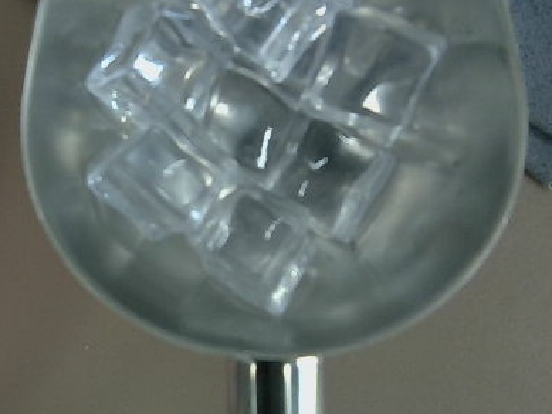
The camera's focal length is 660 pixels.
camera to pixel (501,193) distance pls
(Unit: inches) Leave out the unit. 8
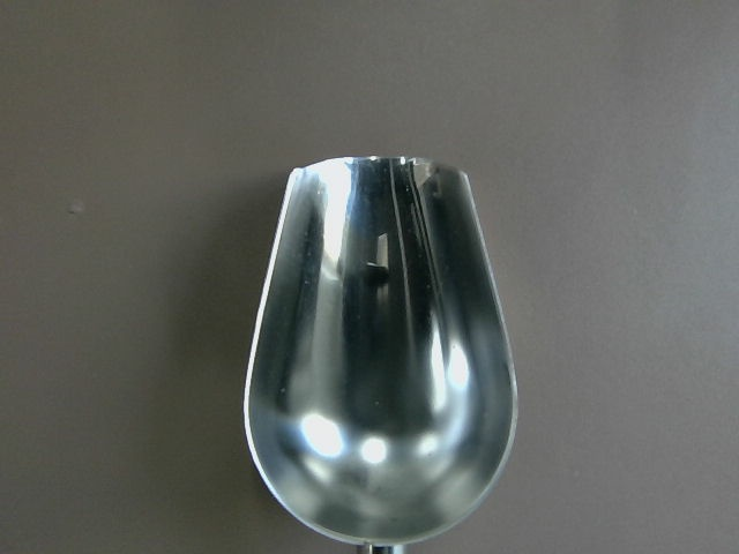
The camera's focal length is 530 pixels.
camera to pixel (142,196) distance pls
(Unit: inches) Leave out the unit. 10
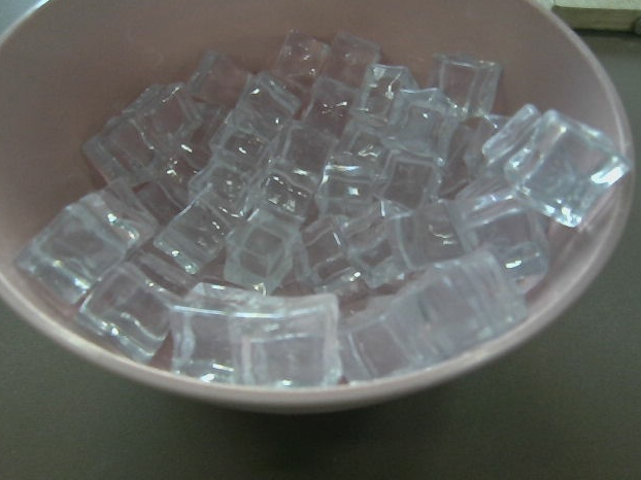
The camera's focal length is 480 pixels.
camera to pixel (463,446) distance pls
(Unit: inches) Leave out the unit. 7
